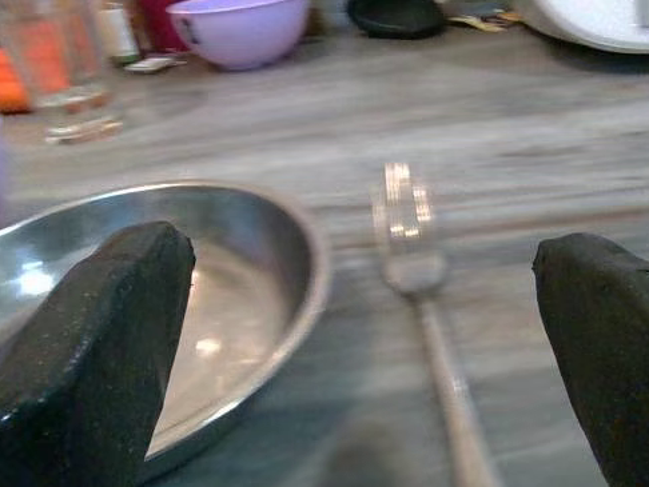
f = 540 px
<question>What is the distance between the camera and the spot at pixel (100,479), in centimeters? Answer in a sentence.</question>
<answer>Measured from the camera, the spot at pixel (100,479) is 6.6 centimeters away.</answer>
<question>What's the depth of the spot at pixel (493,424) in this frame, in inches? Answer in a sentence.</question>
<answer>The spot at pixel (493,424) lies at roughly 5.6 inches from the camera.</answer>
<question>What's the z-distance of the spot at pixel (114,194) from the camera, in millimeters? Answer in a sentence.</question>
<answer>The spot at pixel (114,194) is at a depth of 231 millimeters.</answer>
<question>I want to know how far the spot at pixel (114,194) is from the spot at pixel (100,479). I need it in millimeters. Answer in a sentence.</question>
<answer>Between the spot at pixel (114,194) and the spot at pixel (100,479), the distance is 183 millimeters.</answer>
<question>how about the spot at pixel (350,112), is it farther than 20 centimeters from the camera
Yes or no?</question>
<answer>yes</answer>
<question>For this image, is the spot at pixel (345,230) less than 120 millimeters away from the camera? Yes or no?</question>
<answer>no</answer>
